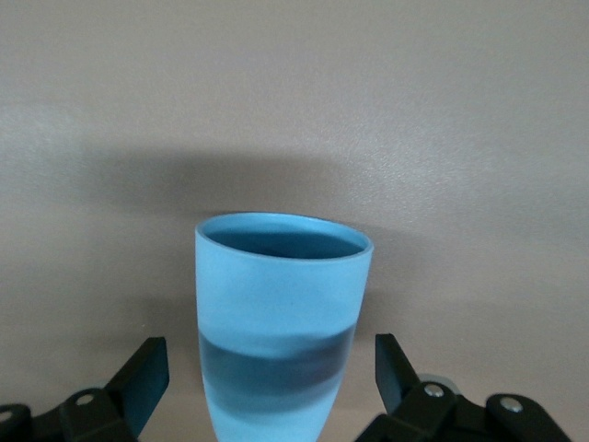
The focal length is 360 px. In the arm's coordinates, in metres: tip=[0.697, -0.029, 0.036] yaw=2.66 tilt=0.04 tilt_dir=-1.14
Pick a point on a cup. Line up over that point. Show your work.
Cup: pixel (281, 322)
Going straight down, the gripper lands at: (273, 352)
Error right in the image ≈ 0.005 m
Error up in the image ≈ 0.022 m
Image right, in the arm's axes = (cos(yaw), sin(yaw)) = (cos(2.66), sin(2.66)) = (-0.886, 0.463)
Image up, in the arm's axes = (-sin(yaw), cos(yaw)) = (-0.463, -0.886)
Move = error right × image right + error up × image up = 0.005 × (-0.886, 0.463) + 0.022 × (-0.463, -0.886) = (-0.015, -0.017) m
Goal = tip + move = (0.697, -0.029) + (-0.015, -0.017) = (0.682, -0.046) m
Length of the move = √((-0.015)² + (-0.017)²) = 0.023 m
Lined up to begin with (within 0.02 m)? 0.023 ≥ 0.02, so no
